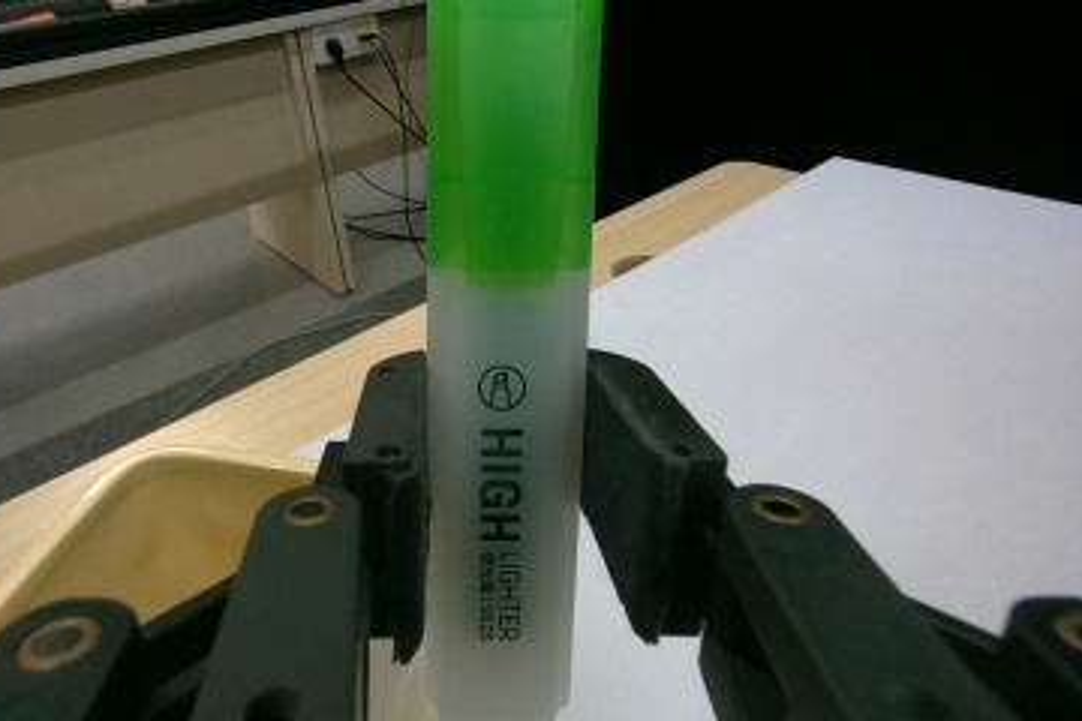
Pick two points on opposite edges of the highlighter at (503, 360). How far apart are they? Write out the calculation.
Physical span ≈ 2.2 cm
Endpoints: (429, 360), (585, 360)
Apparent span = 585 − 429 = 156 px
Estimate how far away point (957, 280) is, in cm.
42.4
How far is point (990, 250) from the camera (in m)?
0.451
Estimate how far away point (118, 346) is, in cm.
177.2
